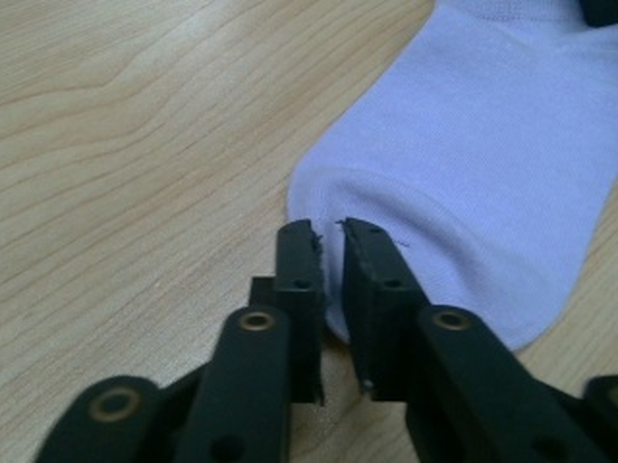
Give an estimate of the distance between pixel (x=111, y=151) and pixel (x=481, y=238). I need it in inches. around 4.3 in
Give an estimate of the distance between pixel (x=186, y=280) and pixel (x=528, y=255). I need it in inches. around 3.4 in
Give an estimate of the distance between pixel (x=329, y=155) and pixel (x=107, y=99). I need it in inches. around 3.1 in
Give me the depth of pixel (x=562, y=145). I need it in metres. around 0.133 m
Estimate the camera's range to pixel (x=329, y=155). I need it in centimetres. around 12.0 cm
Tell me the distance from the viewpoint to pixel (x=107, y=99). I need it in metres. around 0.136 m
